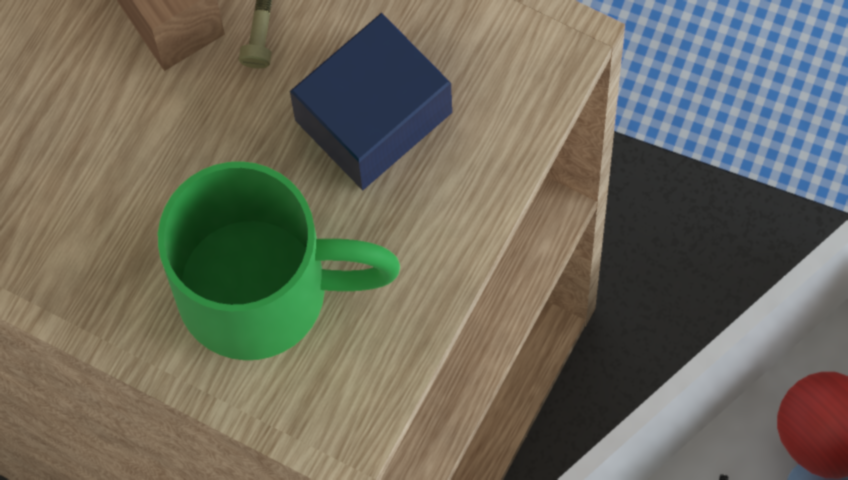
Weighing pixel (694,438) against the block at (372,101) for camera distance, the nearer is the block at (372,101).
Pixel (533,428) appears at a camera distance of 1.92 m.
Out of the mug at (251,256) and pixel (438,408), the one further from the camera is pixel (438,408).
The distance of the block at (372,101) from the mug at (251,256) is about 0.09 m.
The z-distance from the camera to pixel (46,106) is 1.48 m.
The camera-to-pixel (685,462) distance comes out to 1.91 m.
